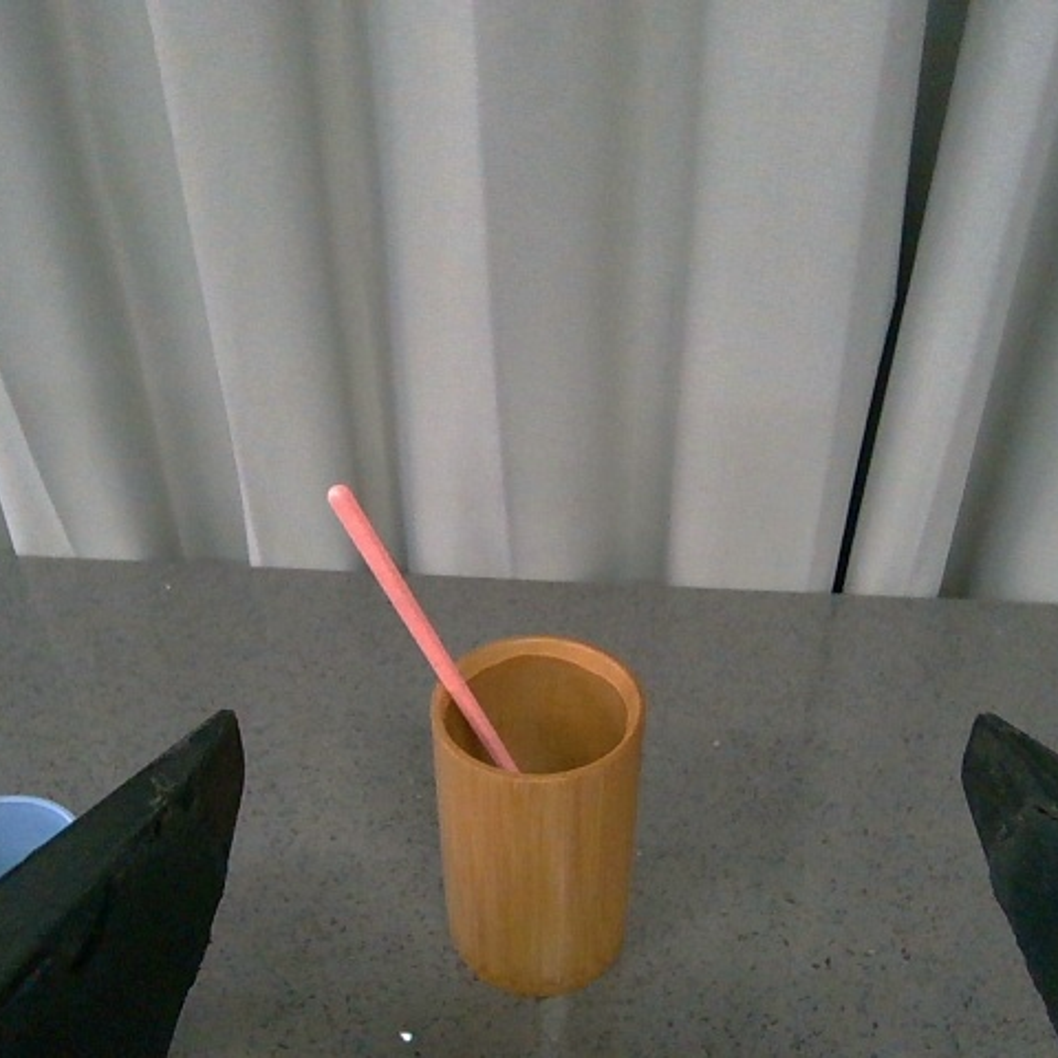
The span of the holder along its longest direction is 14.8 centimeters.
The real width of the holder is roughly 7.5 centimeters.
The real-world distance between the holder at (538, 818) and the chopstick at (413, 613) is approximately 8.5 centimeters.
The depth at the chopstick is 32.0 centimeters.
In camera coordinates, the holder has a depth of 30.2 centimeters.
